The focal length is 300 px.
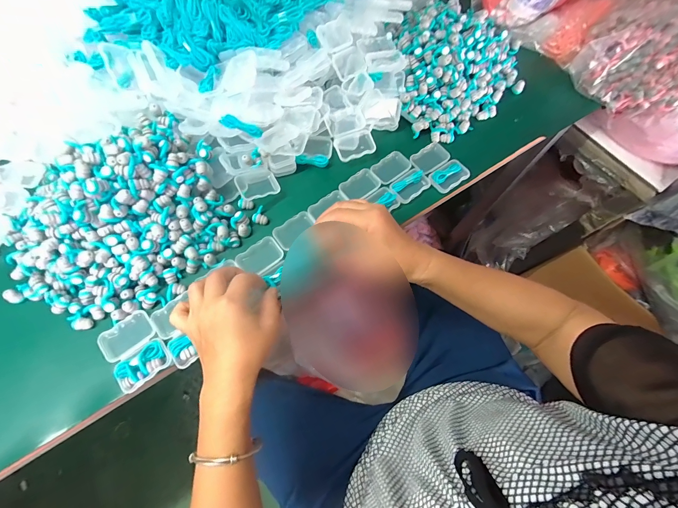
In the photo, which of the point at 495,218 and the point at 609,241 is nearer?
the point at 609,241

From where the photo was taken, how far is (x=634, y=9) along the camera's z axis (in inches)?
19.63

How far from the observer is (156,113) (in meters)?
0.38

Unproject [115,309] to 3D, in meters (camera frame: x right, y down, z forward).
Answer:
(-0.253, 0.063, 0.342)

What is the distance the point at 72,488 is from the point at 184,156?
120.8 centimetres

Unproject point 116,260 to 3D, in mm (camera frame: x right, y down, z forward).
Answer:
(-258, 7, 351)

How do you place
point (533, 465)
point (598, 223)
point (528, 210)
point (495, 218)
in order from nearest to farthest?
point (533, 465) < point (598, 223) < point (528, 210) < point (495, 218)

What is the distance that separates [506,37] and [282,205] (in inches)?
19.72

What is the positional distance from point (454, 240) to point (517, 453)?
89.1 cm

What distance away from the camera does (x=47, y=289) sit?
0.35 metres

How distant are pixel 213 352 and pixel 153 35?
0.41m

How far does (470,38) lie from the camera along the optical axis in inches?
17.86

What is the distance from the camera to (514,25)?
22.30 inches

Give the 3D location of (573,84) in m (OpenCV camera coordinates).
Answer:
(0.402, -0.291, 0.519)

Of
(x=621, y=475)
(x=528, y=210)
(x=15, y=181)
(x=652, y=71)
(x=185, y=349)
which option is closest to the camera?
(x=621, y=475)

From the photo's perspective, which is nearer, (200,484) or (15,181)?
(200,484)

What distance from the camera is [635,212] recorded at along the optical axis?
0.55 meters

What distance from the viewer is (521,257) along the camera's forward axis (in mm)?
847

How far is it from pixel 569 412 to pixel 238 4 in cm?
63.7

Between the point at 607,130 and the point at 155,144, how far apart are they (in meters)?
0.73

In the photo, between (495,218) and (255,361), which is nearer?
(255,361)

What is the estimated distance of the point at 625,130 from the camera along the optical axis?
52.3cm

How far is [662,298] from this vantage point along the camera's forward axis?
24.17 inches
